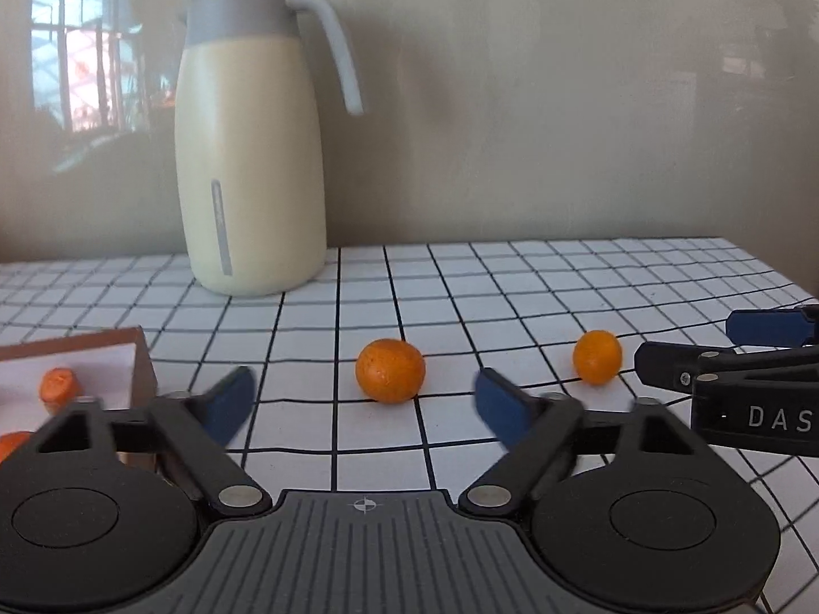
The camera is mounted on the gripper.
To reach the horizontal middle of the picture, the cream thermos jug must slide right.
In image terms, the vertical direction the large rough-skinned orange mandarin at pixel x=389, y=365 must move to reach the grey lid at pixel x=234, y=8 is up.
Measured against the cream thermos jug, the black grid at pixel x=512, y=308 falls to the right in the image.
Shifting the cream thermos jug at pixel x=250, y=175 onto where the large rough-skinned orange mandarin at pixel x=389, y=365 is means going, along the camera's axes, 10.2 cm to the right, 12.5 cm down and 9.2 cm back.
Relative to the large rough-skinned orange mandarin, the shallow brown-sided box at pixel x=111, y=365 is on the left in the image.
